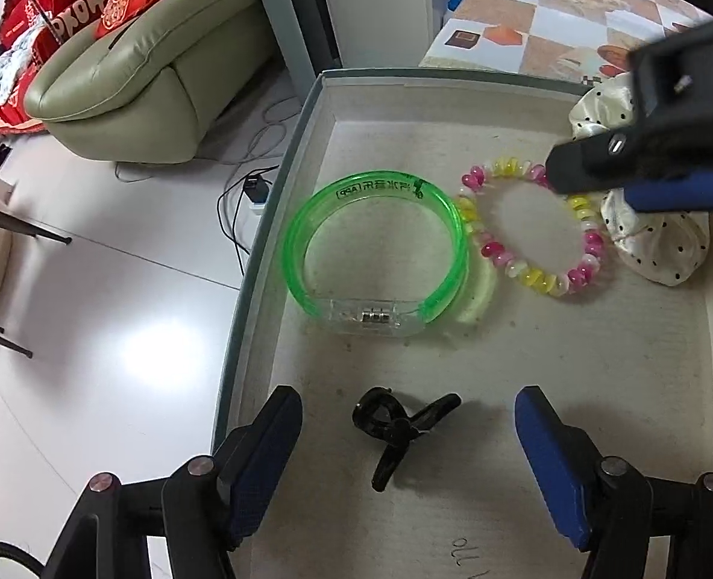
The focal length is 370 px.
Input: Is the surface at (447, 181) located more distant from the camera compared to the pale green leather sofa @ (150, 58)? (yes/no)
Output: No
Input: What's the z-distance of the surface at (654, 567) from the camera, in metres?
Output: Approx. 0.08 m
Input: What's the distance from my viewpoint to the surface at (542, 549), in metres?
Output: Approx. 0.10 m
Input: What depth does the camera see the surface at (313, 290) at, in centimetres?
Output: Approx. 16 cm
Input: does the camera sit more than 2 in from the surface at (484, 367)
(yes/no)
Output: Yes
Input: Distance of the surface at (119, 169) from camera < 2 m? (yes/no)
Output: Yes
